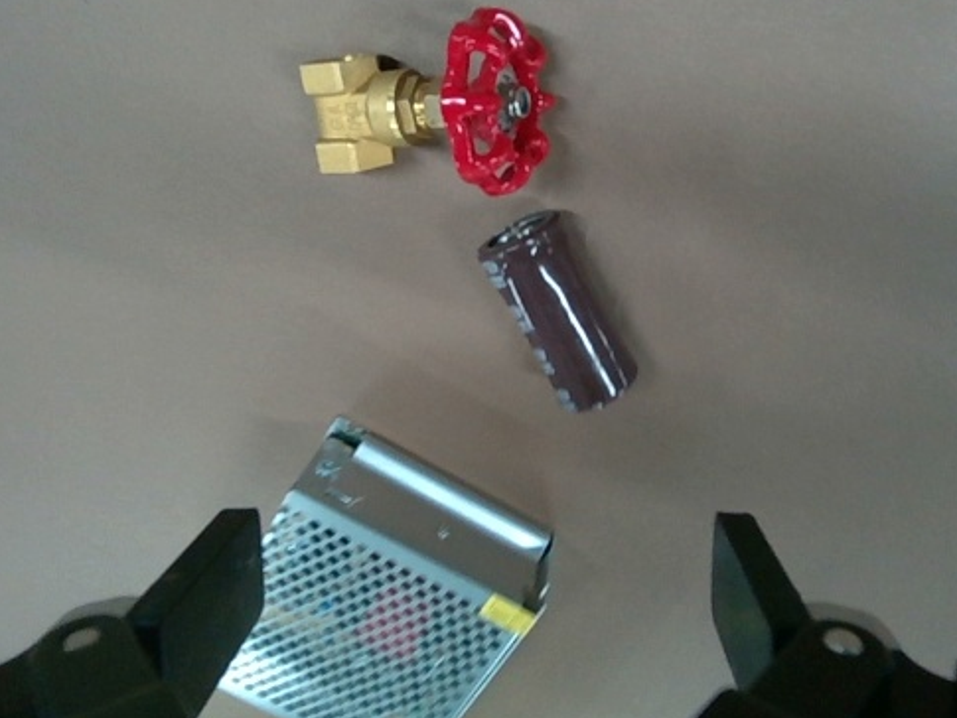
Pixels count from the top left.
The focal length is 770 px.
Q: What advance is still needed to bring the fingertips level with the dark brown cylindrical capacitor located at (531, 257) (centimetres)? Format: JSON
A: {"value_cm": 8.2}
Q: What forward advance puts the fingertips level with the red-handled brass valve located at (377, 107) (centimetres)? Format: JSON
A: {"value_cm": 7.0}
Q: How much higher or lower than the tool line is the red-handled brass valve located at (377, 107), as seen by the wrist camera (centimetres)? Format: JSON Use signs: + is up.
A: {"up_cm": 10.3}
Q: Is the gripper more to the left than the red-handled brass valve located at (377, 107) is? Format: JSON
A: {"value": false}
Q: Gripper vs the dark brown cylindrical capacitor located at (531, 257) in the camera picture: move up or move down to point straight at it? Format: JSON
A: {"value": "up"}
